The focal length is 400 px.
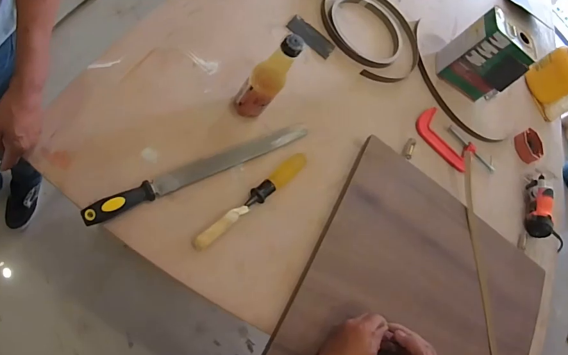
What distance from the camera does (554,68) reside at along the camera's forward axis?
1.081 m

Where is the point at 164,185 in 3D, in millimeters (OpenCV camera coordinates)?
(-180, 15, 580)

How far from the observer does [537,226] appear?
873 millimetres

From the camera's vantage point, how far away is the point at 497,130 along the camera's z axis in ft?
3.202

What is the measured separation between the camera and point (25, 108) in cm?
44.8

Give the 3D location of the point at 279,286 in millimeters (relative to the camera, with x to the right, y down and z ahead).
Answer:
(-9, 173, 610)

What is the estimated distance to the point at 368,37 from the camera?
34.39 inches

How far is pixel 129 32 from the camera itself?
64.9 cm

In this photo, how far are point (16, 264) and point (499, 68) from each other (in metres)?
1.552

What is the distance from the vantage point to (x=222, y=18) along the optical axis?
739 millimetres

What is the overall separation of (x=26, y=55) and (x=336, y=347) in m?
0.591

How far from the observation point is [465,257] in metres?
0.757

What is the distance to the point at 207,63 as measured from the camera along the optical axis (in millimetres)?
690

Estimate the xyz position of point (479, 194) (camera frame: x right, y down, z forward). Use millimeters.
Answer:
(469, 52, 874)
